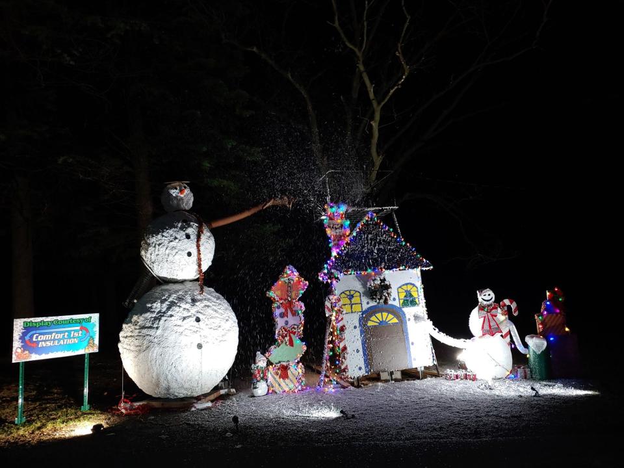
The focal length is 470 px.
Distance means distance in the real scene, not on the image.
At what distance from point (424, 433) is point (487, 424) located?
82 cm

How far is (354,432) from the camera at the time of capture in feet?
17.1

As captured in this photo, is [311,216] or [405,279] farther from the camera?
[311,216]

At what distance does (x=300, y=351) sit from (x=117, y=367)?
5169mm

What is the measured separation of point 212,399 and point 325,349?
1.92 meters

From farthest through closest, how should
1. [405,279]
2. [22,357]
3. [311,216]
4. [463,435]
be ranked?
[311,216] > [405,279] > [22,357] > [463,435]

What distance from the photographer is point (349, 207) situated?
9000 mm

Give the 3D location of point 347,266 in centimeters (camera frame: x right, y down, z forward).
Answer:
(59, 54, 777)

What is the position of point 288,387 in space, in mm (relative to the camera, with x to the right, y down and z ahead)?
(-368, 2384, 7273)

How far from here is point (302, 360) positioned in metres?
11.0

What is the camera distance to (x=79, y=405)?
23.2 ft

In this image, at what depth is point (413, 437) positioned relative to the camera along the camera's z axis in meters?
4.98

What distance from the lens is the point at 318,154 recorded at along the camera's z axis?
476 inches

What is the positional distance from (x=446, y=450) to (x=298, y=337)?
3.23 meters

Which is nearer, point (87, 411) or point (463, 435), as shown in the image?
point (463, 435)

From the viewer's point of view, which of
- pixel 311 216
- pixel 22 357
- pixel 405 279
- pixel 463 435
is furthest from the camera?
pixel 311 216

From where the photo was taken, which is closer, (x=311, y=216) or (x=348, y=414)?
(x=348, y=414)

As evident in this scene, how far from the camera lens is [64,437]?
5449 millimetres

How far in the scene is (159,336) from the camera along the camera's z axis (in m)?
6.13

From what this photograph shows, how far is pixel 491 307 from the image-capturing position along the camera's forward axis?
7.68 metres

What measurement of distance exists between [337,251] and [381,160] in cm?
563

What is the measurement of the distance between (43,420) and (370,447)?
4.47m

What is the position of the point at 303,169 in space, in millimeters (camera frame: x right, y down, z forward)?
(-238, -1757, 12742)
